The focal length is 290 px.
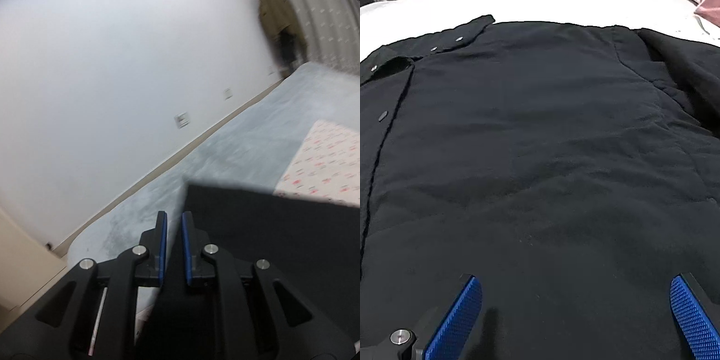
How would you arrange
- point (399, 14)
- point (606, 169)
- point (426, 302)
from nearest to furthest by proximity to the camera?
point (426, 302), point (606, 169), point (399, 14)

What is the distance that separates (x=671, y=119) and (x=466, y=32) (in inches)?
13.77

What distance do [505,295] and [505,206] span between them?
0.06 meters

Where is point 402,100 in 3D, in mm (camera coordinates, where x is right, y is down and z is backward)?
(-169, -97, -316)

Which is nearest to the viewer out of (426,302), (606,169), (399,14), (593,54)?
(426,302)

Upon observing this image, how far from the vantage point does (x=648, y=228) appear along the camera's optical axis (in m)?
0.15

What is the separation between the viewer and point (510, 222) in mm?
175

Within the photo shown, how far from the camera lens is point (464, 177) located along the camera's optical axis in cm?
20.7

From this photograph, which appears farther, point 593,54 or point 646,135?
point 593,54

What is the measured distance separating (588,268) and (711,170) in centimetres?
11.0

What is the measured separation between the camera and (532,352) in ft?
0.40

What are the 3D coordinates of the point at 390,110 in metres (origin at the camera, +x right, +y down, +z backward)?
(-0.178, -0.083, -0.302)

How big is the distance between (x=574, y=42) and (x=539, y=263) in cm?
29.8

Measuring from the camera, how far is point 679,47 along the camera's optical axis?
0.843 ft

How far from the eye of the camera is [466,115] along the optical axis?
0.27 metres

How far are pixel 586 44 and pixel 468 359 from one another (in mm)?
347

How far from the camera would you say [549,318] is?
0.13 metres

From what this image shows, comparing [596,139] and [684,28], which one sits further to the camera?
[684,28]

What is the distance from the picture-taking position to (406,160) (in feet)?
0.77

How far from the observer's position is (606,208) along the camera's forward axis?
17.0cm

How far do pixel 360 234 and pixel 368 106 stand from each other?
0.21 meters

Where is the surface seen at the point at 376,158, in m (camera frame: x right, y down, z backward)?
(-0.157, -0.023, -0.245)
